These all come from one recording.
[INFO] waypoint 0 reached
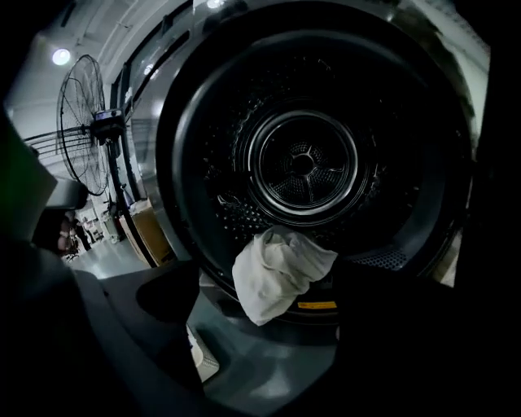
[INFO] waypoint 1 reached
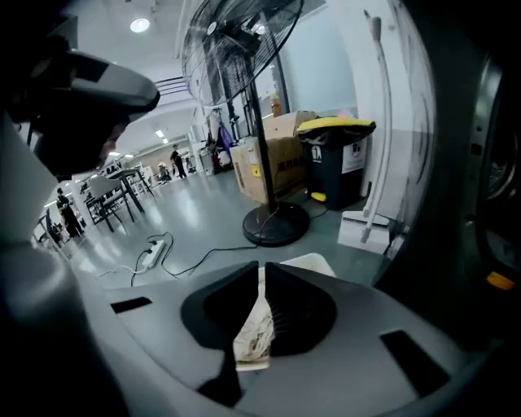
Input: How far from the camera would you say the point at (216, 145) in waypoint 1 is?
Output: approx. 2759 millimeters
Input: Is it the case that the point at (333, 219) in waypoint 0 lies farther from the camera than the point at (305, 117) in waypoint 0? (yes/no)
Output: yes
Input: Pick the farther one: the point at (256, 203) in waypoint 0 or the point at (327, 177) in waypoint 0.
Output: the point at (256, 203) in waypoint 0
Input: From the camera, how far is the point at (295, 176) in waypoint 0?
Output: approx. 572 millimeters
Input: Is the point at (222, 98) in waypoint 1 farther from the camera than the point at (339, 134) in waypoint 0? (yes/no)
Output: yes
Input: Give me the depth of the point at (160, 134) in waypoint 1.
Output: approx. 4079 millimeters
